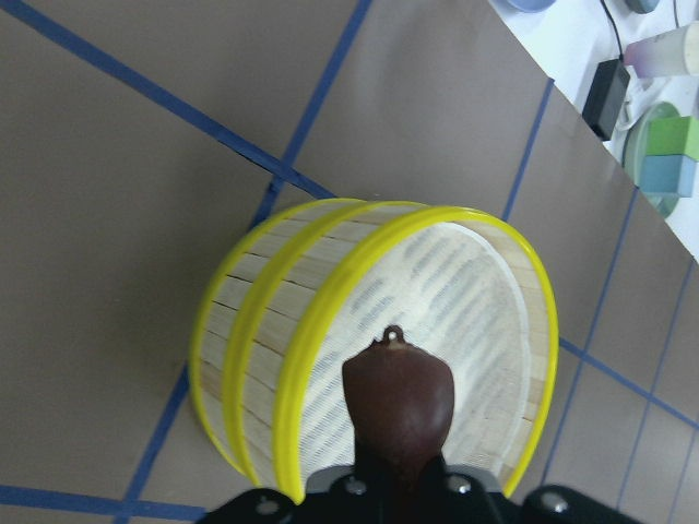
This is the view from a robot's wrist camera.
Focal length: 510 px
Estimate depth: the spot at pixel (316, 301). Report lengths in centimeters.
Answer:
24.2 cm
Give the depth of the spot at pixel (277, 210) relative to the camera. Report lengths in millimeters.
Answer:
351 mm
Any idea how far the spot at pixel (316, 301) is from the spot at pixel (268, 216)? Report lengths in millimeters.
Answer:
123 mm
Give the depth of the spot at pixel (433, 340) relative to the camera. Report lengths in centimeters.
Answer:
33.8 cm
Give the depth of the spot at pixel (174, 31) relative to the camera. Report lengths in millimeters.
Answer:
299 mm
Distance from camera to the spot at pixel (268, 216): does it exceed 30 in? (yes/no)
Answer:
no
